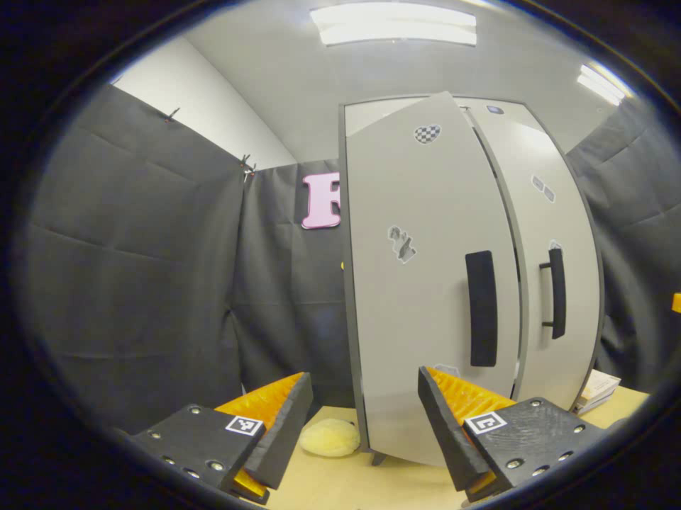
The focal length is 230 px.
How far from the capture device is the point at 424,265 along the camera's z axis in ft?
1.039

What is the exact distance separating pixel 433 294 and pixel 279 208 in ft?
3.146

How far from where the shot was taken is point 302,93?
5.217ft

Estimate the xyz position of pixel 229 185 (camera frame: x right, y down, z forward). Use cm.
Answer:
(-60.6, -41.9, 107.0)

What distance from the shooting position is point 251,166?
125.7 centimetres

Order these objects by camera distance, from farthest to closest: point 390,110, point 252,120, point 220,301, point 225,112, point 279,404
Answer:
point 252,120 > point 225,112 > point 220,301 > point 390,110 > point 279,404

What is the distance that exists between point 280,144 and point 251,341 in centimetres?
239.7

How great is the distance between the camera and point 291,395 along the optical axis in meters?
0.106

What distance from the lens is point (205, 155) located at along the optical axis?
904 mm

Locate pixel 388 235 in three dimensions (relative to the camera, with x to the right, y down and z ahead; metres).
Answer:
(0.077, -0.036, 0.362)

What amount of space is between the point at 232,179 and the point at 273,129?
1.513 metres

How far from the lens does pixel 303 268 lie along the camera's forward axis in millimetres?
973

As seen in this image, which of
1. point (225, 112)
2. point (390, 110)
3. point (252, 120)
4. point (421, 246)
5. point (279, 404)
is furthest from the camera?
point (252, 120)

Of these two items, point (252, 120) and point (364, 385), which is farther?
point (252, 120)

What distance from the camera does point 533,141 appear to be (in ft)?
0.914

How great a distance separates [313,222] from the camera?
1043 millimetres

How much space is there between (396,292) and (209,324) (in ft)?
2.725

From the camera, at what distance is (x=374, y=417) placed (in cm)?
32.5

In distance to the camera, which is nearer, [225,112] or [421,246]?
[421,246]

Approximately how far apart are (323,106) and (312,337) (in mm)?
2247

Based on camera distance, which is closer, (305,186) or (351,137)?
(351,137)

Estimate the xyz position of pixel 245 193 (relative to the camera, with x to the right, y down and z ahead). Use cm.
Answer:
(-53.4, -38.3, 114.0)

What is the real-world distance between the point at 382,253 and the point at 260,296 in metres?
0.750
